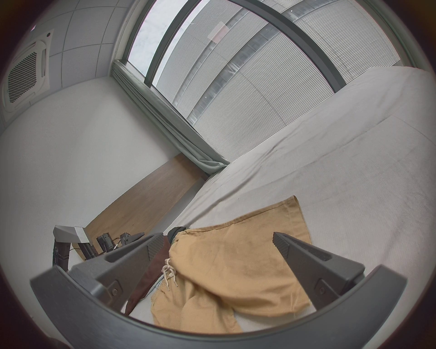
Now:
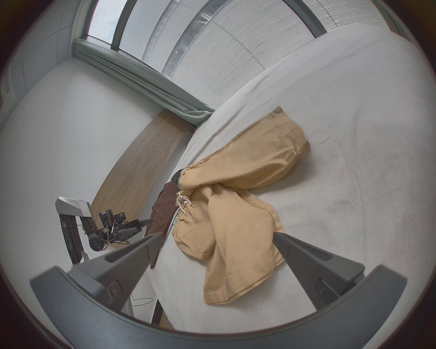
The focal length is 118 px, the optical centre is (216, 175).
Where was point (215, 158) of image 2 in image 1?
[212, 236]
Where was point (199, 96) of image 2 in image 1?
[216, 147]
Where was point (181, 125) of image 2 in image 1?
[194, 172]
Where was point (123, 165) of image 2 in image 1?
[127, 199]
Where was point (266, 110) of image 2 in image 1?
[279, 192]
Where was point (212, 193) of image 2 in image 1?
[193, 293]
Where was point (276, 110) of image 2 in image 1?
[289, 202]
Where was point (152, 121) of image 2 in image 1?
[167, 162]
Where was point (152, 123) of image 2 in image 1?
[167, 164]
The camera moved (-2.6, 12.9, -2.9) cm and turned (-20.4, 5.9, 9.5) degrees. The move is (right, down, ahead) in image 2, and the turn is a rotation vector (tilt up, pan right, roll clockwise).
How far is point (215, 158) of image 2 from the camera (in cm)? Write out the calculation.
Match in image 1: (212, 236)
Lens distortion: too large to triangulate
Depth by eye ~ 43.0 cm
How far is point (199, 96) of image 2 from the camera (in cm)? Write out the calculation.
Match in image 1: (216, 147)
Lens distortion: too large to triangulate
Depth by eye ~ 113.9 cm
